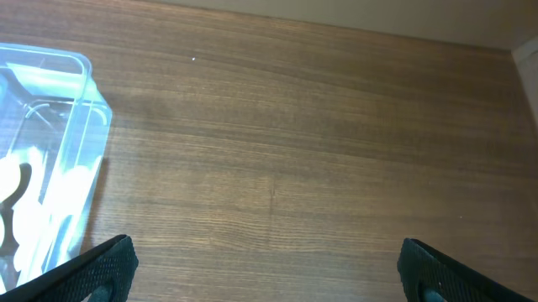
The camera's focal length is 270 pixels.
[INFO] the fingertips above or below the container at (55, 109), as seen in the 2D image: below
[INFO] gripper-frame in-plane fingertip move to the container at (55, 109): 28.6 centimetres to the left, 3.0 centimetres down
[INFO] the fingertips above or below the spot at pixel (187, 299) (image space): above
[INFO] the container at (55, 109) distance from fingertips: 40.1 centimetres
